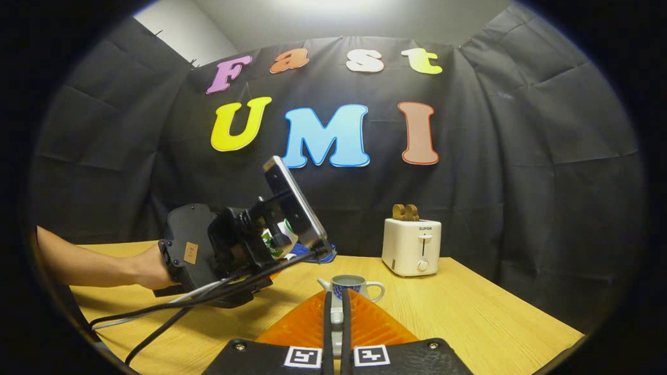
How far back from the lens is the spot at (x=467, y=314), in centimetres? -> 22.1 cm
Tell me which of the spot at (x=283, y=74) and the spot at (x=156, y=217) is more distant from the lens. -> The spot at (x=283, y=74)
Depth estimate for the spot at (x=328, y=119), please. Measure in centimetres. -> 81.0 cm
